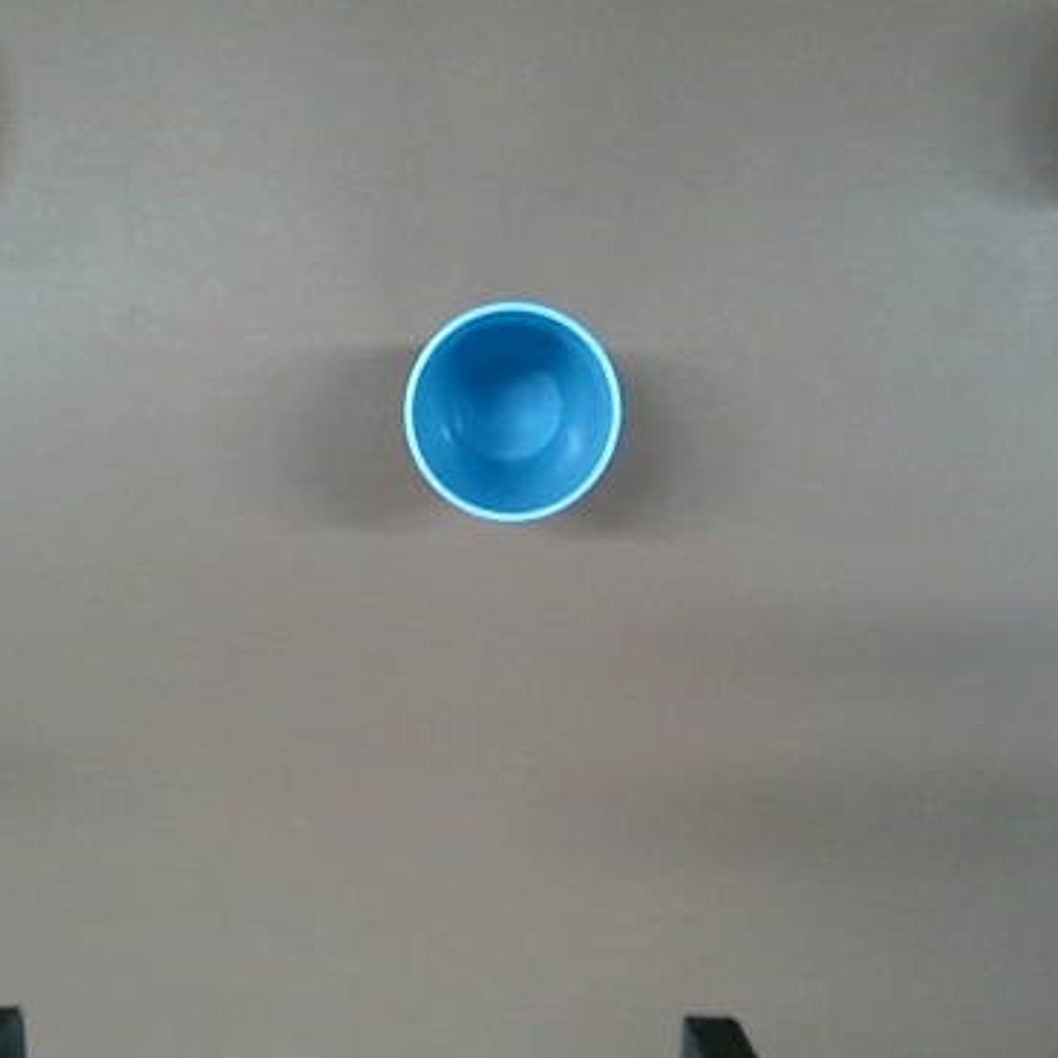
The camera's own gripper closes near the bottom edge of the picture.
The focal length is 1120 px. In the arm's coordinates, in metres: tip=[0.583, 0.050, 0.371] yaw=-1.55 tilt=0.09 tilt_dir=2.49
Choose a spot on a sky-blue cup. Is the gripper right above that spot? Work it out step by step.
Sky-blue cup: at (517, 393)
Spot straight below the gripper: (451, 613)
Error right in the picture ≈ 0.030 m
Error up in the picture ≈ 0.101 m
Picture right, in the arm's axes = (cos(yaw), sin(yaw)) = (cos(-1.55), sin(-1.55)) = (0.021, -1.000)
Picture up, in the arm's axes = (-sin(yaw), cos(yaw)) = (1.000, 0.021)
Move = error right × picture right + error up × picture up = 0.030 × (0.021, -1.000) + 0.101 × (1.000, 0.021) = (0.102, -0.028) m
Target = tip + move = (0.583, 0.050) + (0.102, -0.028) = (0.685, 0.022) m
Distance to move = √(0.102² + (-0.028)²) = 0.106 m
Lined up (within 0.02 m)? 0.106 ≥ 0.02, so no
